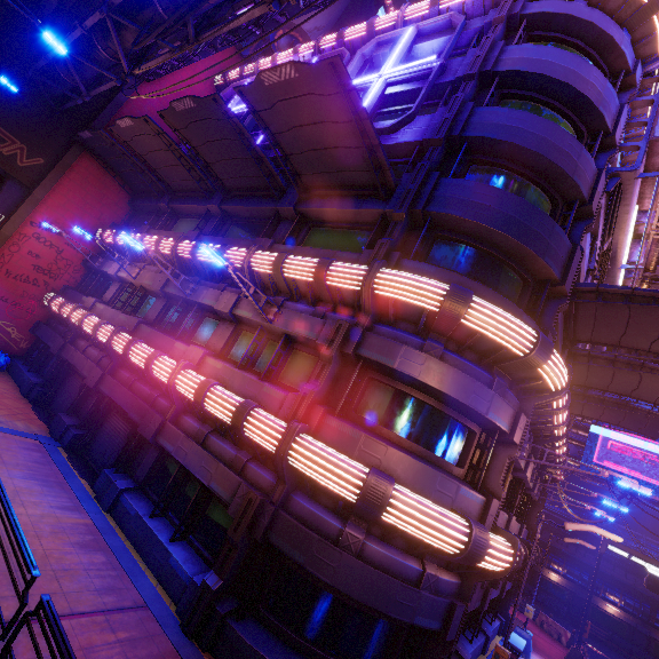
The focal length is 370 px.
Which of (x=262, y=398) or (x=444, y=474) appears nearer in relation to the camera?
(x=444, y=474)

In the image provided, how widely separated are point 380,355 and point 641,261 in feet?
51.0

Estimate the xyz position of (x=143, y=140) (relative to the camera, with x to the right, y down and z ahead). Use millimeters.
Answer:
(-8555, -8713, 16444)

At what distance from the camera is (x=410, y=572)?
26.7 feet

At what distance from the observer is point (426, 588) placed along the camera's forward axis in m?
8.15

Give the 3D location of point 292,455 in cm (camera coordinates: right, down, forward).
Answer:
(-85, 284, 835)

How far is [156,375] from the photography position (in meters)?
12.5

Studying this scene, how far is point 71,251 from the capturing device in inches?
836

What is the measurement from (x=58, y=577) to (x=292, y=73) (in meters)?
12.7

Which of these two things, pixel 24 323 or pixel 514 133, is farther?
pixel 24 323

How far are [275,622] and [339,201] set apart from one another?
11.8 metres

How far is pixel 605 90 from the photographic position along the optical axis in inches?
467

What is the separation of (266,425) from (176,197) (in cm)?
1575

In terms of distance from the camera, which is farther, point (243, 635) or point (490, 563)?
point (490, 563)

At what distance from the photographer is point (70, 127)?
21.5 m

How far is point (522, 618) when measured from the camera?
26.7 meters

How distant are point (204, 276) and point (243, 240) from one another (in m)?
2.40

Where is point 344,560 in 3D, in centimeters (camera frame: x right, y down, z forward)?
(32, 481, 782)

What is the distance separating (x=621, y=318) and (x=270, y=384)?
38.5ft

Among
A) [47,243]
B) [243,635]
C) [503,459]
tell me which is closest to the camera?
[243,635]

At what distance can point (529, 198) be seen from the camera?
36.8 feet

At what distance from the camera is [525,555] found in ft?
37.8

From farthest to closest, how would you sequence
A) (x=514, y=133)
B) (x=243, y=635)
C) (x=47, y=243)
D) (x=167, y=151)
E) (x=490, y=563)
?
(x=47, y=243) → (x=167, y=151) → (x=514, y=133) → (x=490, y=563) → (x=243, y=635)
